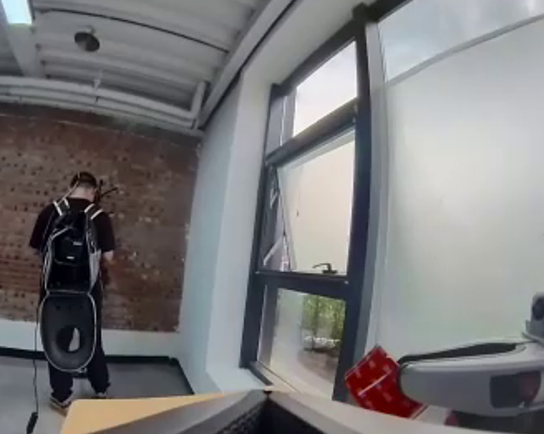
Need depth of the spot at pixel (155, 355) from the camera. Measure in feet. Leave out the unit.
7.3
Need depth of the spot at pixel (111, 70) from the camera. Measure in feet. Leave out the unit.
7.2
Need depth of the spot at pixel (102, 373) from the camera. Measure in feet. Leave out the unit.
4.3
Need depth of the spot at pixel (277, 237) from the camera. Measure in feet. Leave out the unit.
5.9
